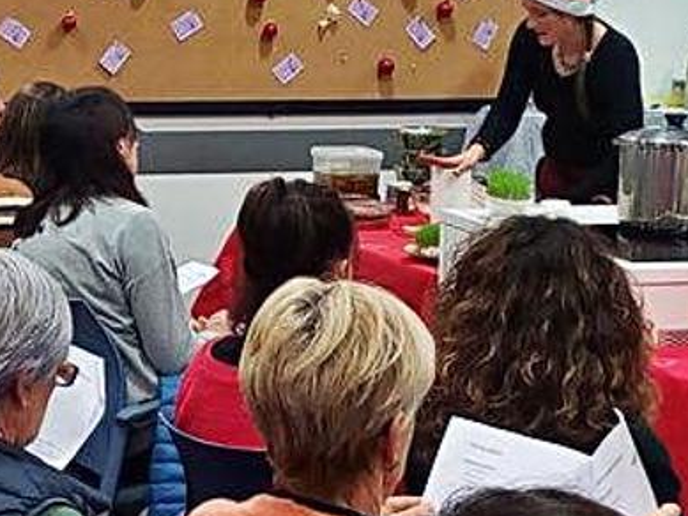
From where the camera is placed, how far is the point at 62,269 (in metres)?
3.57

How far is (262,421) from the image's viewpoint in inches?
79.1

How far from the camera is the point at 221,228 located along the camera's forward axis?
245 inches

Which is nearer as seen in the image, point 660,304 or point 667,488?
point 667,488

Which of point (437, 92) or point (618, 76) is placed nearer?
point (618, 76)

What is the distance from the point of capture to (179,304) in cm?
366

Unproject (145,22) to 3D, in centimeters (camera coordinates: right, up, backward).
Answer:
(-64, 77, -594)

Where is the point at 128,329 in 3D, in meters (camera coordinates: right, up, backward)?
(-0.43, -0.14, -3.63)

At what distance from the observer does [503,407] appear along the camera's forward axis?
7.84 ft

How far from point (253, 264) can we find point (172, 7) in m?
2.93

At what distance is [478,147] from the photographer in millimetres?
4596

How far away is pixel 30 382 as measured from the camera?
225 cm

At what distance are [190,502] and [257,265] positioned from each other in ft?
1.55

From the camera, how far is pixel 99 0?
5.88 m

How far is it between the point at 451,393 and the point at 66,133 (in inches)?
58.0

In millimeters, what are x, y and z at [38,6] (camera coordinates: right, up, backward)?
(-976, 806, -5820)

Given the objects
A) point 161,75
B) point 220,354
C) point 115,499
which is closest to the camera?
point 220,354

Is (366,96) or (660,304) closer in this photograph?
(660,304)

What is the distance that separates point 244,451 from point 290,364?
0.71 metres

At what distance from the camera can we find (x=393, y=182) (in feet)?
17.2

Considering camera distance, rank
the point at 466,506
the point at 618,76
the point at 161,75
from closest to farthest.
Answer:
the point at 466,506
the point at 618,76
the point at 161,75

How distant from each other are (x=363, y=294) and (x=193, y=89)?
13.3 feet

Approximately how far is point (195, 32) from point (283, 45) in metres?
0.31
